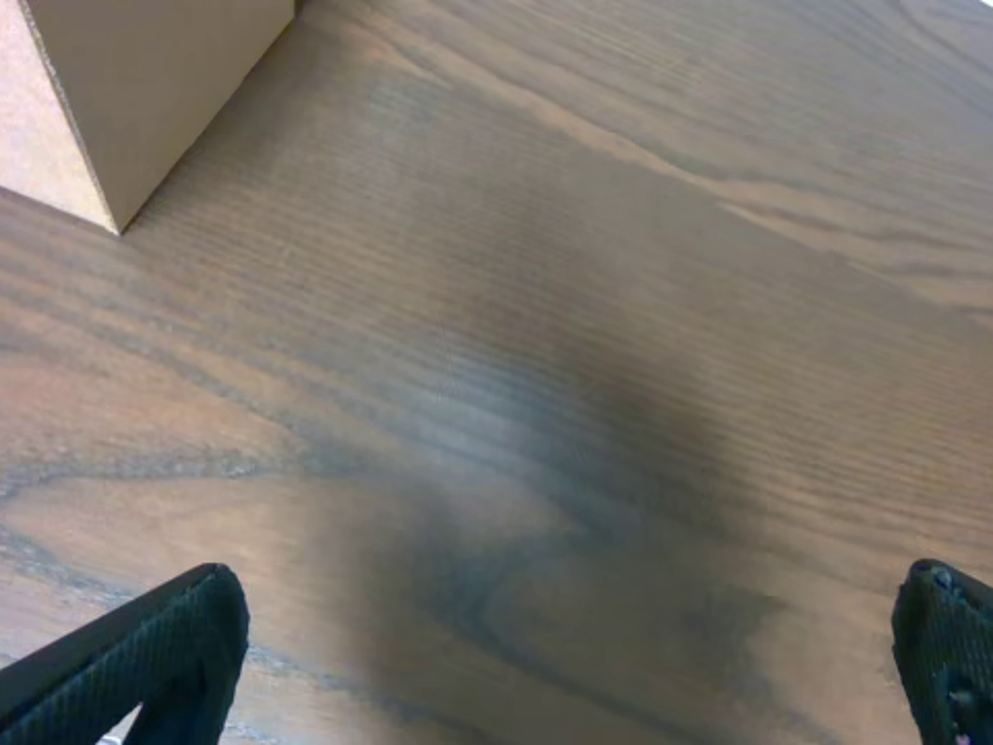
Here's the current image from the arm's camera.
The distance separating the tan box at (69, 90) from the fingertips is 19.2 cm.
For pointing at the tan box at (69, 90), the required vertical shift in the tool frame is up.
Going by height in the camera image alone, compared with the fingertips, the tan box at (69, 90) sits higher.
